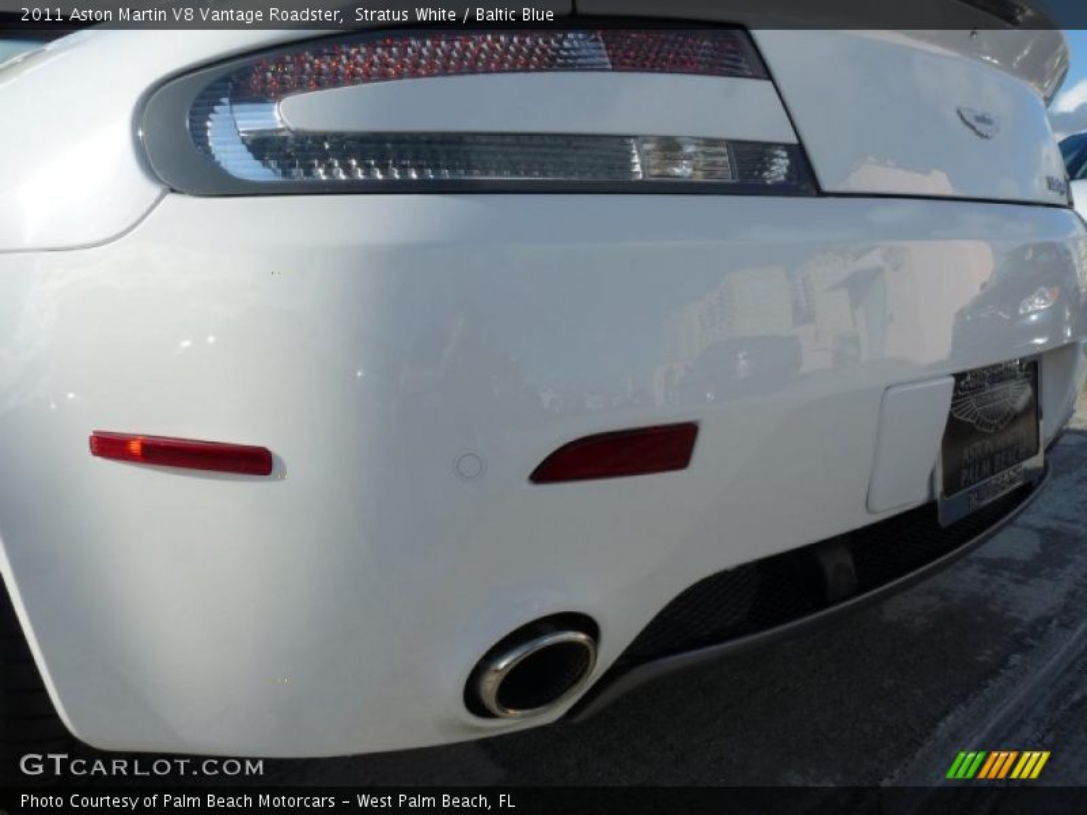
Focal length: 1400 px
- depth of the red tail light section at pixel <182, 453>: 1098 mm
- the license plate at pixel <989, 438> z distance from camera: 1452 mm
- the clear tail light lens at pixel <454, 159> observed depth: 1115 mm
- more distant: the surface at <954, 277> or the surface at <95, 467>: the surface at <954, 277>
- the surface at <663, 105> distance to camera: 1166 mm
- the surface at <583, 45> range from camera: 1163 mm
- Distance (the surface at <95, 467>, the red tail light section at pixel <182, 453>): 77 mm
